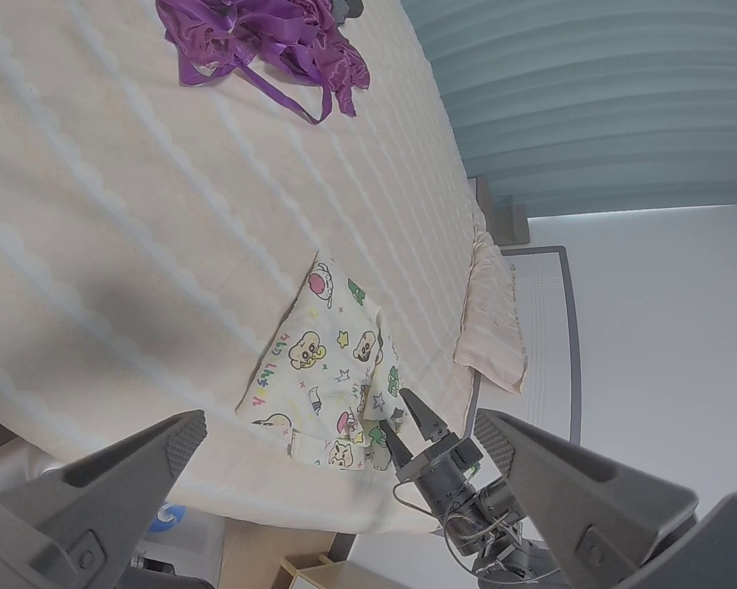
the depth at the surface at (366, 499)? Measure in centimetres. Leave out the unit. 46.4
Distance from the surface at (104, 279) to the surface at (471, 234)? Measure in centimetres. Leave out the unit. 124.5
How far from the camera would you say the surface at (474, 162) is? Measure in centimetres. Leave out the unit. 157.7
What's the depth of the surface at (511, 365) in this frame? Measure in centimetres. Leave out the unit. 106.8
